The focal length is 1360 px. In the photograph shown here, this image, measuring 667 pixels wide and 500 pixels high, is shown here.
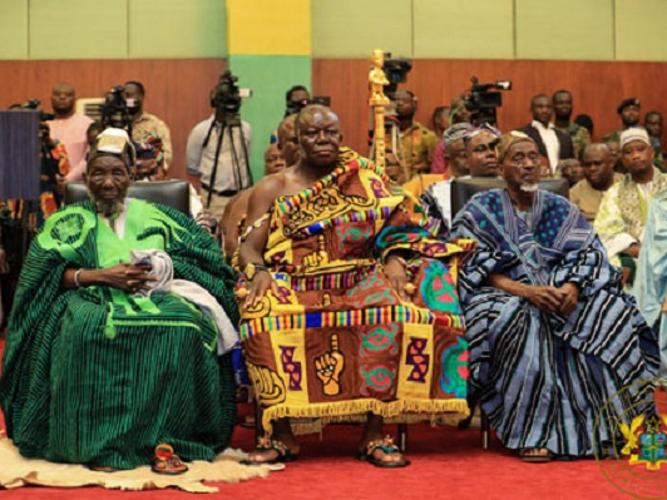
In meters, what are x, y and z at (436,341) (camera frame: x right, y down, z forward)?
(0.42, 0.37, 5.55)

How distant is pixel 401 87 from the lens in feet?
43.1

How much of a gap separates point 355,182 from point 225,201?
465 centimetres

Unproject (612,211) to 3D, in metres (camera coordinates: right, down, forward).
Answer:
(1.69, -0.23, 8.24)

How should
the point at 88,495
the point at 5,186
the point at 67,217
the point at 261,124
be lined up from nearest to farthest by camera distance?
the point at 5,186
the point at 88,495
the point at 67,217
the point at 261,124

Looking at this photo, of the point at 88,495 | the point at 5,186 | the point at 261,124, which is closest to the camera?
the point at 5,186

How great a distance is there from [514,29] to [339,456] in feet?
29.0

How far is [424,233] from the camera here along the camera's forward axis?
231 inches

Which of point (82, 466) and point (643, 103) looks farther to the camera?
point (643, 103)

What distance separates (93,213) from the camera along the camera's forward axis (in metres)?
5.69

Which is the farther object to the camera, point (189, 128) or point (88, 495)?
point (189, 128)

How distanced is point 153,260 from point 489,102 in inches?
120

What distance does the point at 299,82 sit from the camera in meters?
12.5

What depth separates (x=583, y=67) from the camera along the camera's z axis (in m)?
13.7

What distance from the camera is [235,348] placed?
5.65 metres

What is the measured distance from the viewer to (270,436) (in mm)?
5450

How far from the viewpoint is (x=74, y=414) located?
5.17 m

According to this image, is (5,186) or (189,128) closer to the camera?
(5,186)

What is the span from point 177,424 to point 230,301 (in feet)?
2.24

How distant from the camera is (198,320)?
17.9 ft

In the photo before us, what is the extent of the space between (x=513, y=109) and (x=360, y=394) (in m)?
8.51

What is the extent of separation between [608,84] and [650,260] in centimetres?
665

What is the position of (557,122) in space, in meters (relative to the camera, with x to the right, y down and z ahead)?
(2.06, -1.18, 12.58)
